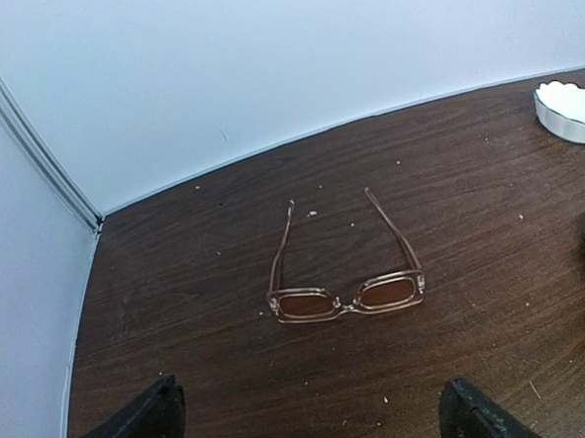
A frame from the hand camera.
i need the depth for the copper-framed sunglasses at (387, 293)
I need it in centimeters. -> 28.6 centimeters.
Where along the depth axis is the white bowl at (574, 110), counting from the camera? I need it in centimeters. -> 39.4 centimeters.
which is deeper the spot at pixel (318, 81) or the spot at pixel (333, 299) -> The spot at pixel (318, 81).
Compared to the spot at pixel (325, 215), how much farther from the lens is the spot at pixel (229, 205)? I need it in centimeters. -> 6.4 centimeters.
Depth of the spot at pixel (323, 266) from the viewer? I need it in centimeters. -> 35.4 centimeters.
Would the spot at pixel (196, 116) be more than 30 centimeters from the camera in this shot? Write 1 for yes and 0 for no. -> 1
